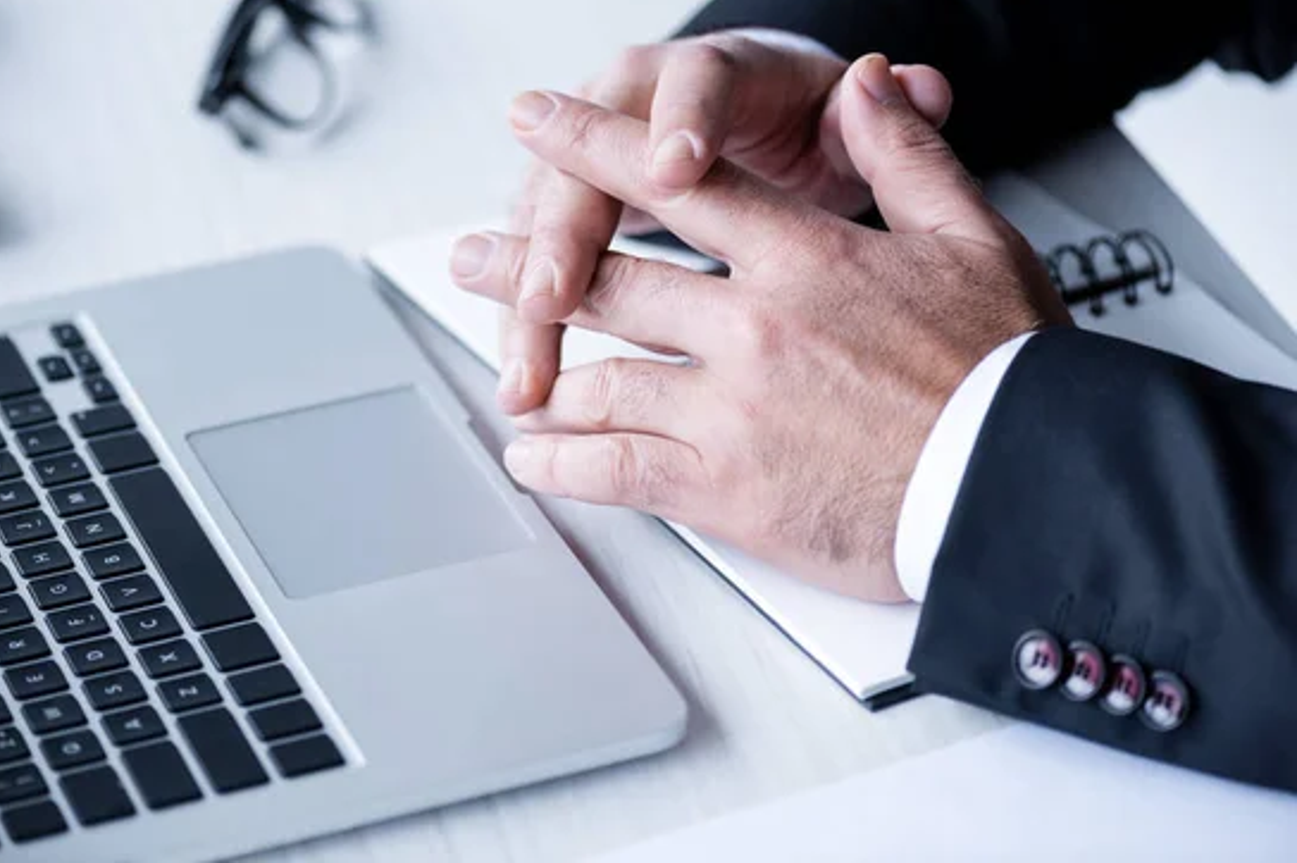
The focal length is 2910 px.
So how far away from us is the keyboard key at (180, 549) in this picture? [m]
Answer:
0.938 m
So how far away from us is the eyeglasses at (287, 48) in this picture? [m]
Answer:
1.301 m
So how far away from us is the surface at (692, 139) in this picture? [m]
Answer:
0.983 m
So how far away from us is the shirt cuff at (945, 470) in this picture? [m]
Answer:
0.939 m
